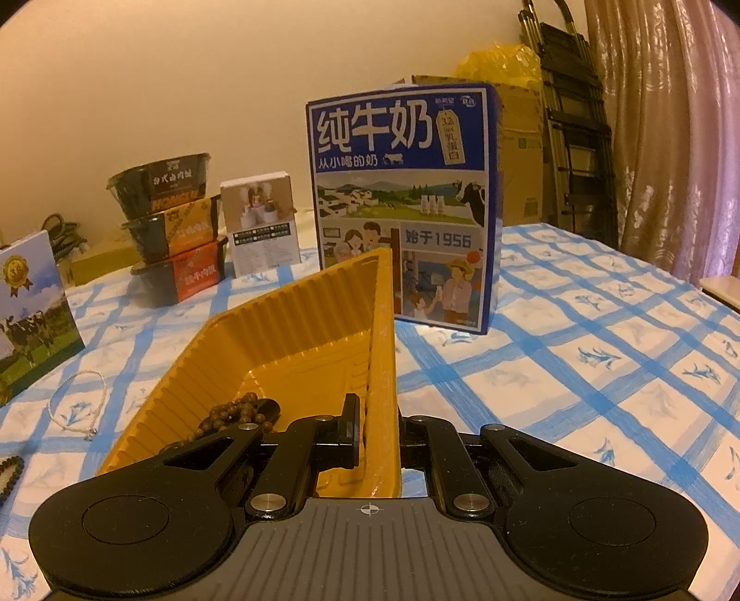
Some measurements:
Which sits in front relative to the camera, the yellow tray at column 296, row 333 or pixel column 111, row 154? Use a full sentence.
Between the yellow tray at column 296, row 333 and pixel column 111, row 154, the one closer to the camera is the yellow tray at column 296, row 333.

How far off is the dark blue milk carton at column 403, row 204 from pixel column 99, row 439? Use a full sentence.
The Euclidean distance from pixel column 99, row 439 to the dark blue milk carton at column 403, row 204 measures 0.409 metres.

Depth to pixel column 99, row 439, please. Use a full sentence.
In this image, the depth of pixel column 99, row 439 is roughly 0.249 metres.

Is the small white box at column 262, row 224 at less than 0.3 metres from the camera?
No

